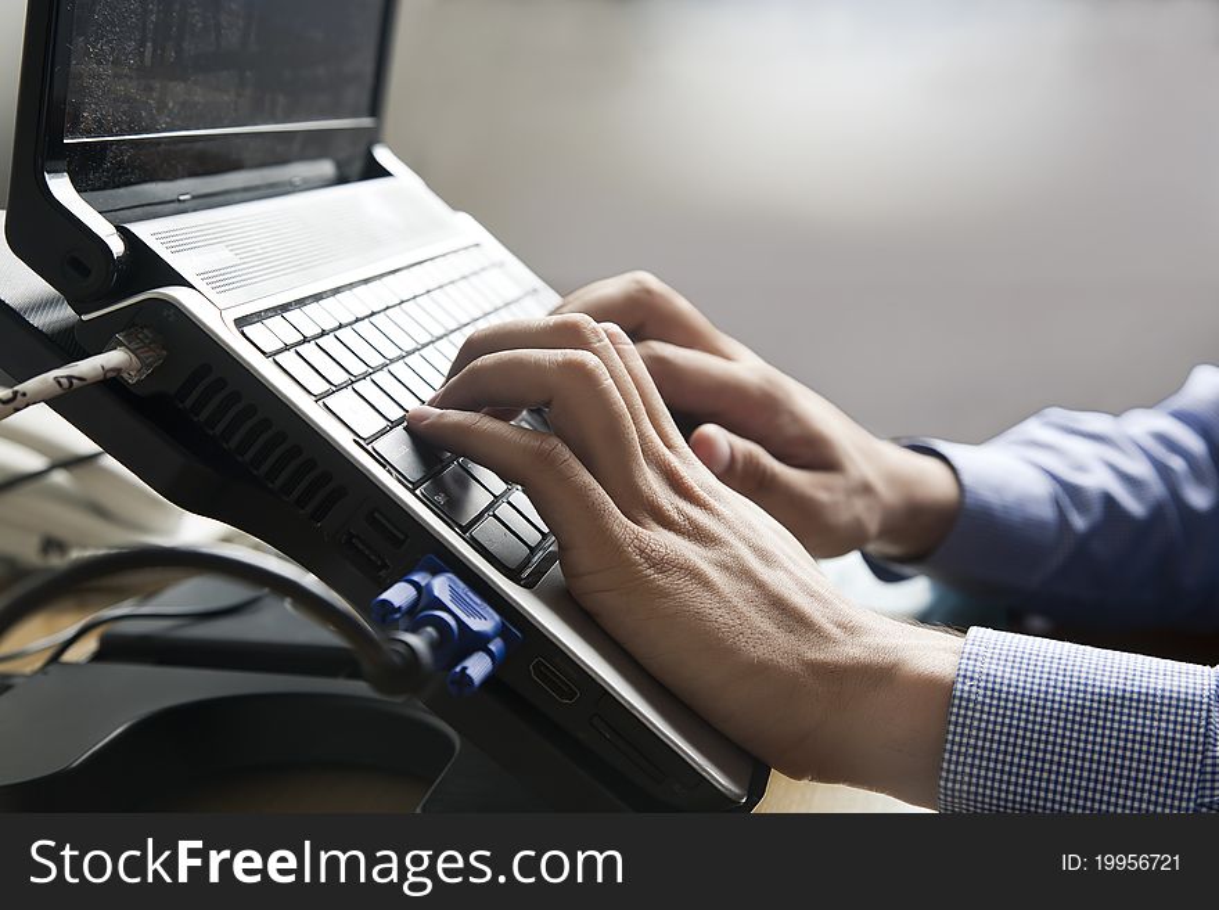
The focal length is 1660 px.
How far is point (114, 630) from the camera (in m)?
0.60
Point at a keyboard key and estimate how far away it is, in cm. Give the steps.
Pixel: (456, 495)
Edges: (428, 481), (482, 509)
Apparent span = √((482 − 428)² + (509 − 481)²) = 61 px
Real span ≈ 1.7 cm
Depth = focal length × real span / apparent span = 1660 × 1.7 / 61 = 46.3 cm
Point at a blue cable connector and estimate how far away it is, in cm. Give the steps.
Pixel: (448, 623)
Edges: (399, 581), (497, 665)
Apparent span = √((497 − 399)² + (665 − 581)²) = 129 px
Real span ≈ 3.4 cm
Depth = focal length × real span / apparent span = 1660 × 3.4 / 129 = 43.8 cm
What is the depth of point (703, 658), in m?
0.48
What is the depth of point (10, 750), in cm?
50.4
